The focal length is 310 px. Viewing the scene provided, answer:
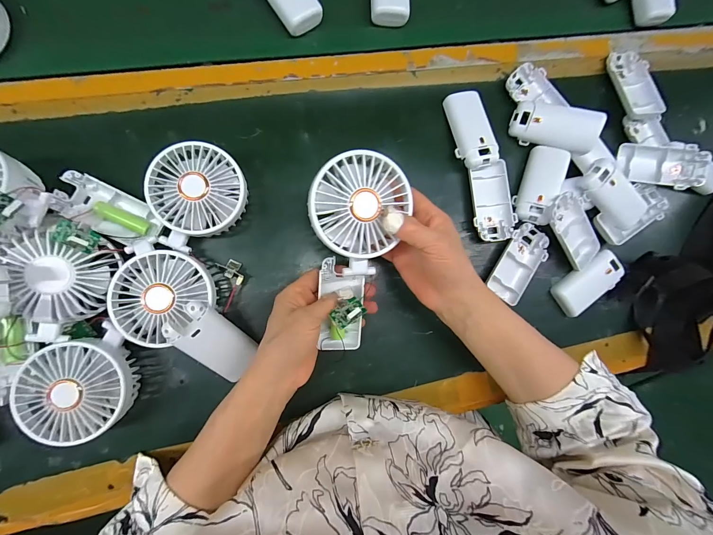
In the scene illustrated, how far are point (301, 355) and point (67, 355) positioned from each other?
0.675 ft

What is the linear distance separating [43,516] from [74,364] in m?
0.163

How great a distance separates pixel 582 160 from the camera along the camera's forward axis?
1.250ft

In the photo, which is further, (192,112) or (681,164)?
(681,164)

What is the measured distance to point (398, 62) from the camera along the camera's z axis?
37.2 cm

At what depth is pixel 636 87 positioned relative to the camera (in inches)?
16.07

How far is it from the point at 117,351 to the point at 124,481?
0.454 feet

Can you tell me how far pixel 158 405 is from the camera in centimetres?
31.8

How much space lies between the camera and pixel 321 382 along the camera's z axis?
33.9cm

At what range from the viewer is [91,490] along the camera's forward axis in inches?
11.95

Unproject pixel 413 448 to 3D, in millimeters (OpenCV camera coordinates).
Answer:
(48, 152, 263)

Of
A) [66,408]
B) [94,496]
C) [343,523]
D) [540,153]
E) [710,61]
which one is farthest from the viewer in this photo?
[710,61]

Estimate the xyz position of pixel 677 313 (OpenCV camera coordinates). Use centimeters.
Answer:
(40.5, 5.8, 39.5)

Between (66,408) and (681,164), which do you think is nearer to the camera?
(66,408)

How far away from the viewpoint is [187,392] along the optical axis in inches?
12.64

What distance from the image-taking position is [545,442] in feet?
0.975

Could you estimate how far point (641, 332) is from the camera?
39.5cm

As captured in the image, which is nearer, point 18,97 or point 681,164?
point 18,97

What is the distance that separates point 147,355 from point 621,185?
56.8 centimetres

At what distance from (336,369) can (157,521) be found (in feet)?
0.617

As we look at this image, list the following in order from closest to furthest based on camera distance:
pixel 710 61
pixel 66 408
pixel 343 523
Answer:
pixel 343 523
pixel 66 408
pixel 710 61

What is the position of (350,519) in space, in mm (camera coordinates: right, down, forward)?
(-4, 172, 213)

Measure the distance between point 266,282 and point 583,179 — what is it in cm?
39.0
